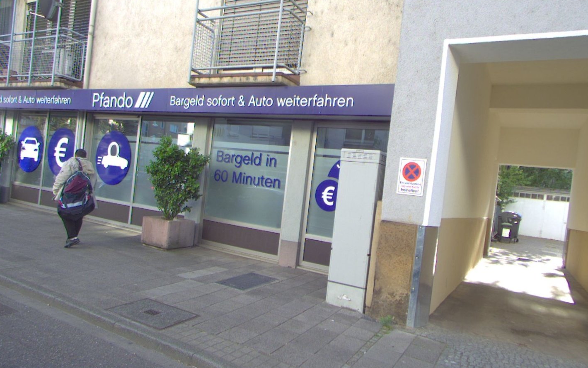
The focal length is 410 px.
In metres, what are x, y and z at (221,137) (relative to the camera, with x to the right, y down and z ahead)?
(-1.46, -0.88, 8.27)

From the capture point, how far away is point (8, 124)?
11533 mm

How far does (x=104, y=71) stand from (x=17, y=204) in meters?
4.62

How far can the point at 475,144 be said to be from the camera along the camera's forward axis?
7.46 metres

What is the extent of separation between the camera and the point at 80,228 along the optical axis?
6.96 m

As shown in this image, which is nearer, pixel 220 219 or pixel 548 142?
pixel 220 219

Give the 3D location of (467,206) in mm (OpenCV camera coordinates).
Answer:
(3112, 399, 7264)

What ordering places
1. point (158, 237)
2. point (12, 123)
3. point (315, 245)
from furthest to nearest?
point (12, 123) → point (158, 237) → point (315, 245)

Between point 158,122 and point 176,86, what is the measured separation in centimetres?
203

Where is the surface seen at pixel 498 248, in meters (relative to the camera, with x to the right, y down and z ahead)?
(8.46, 2.58, 16.65)

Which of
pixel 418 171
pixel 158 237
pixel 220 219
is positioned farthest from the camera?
pixel 220 219

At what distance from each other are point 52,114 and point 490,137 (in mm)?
11592

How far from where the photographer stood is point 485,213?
36.8 feet

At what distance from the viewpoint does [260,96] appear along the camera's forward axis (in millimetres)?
6841

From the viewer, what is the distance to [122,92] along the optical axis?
28.1 ft

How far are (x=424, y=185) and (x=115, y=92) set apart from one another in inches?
268

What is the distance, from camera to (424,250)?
4.46 meters

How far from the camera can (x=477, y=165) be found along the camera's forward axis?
26.6 ft

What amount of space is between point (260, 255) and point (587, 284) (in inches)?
279

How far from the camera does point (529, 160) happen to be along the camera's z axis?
1300cm

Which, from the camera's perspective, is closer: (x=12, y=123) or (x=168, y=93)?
(x=168, y=93)

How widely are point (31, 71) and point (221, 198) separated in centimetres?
585

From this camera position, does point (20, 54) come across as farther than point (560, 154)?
No
